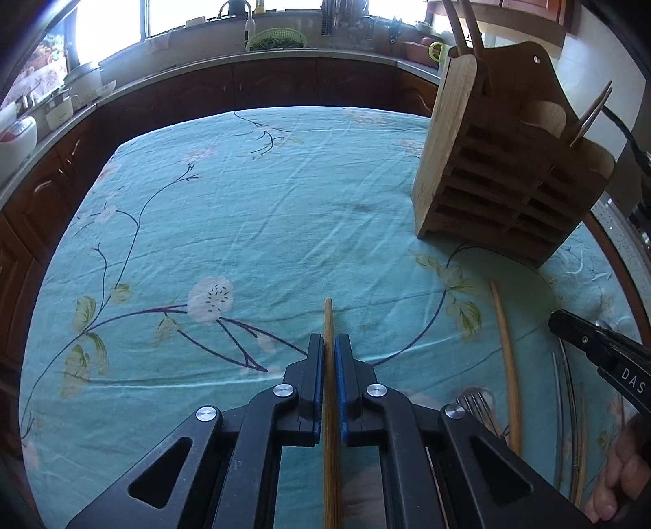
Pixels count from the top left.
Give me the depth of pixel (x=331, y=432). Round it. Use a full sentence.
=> Looking through the camera, pixel (x=331, y=432) is about 0.12 m away.
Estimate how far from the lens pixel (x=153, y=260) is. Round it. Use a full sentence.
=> From where the picture was taken, pixel (x=153, y=260) is about 0.17 m away.
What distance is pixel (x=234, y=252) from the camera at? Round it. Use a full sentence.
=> As far as I can tell, pixel (x=234, y=252) is 0.18 m from the camera.
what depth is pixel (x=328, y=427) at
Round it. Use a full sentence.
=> In camera coordinates, pixel (x=328, y=427) has a depth of 0.12 m.
